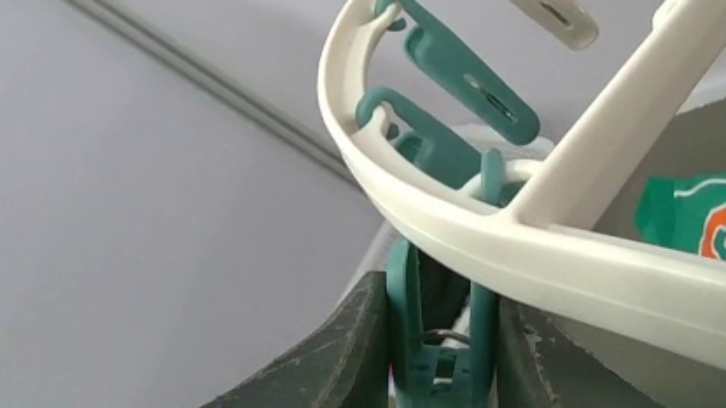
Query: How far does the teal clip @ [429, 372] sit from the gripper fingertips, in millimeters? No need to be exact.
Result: 21 mm
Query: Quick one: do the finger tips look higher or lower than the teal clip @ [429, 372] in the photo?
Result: higher
